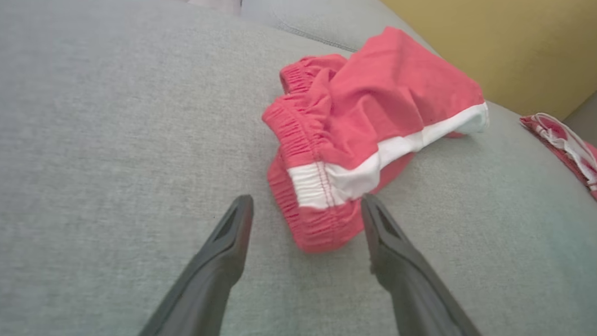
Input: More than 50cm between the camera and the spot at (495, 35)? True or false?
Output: True.
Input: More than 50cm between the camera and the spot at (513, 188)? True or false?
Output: False.
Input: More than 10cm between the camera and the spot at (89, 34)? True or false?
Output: True.
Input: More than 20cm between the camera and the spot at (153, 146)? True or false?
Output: False.
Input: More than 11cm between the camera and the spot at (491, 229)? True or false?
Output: True.
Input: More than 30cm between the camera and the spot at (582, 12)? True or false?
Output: True.
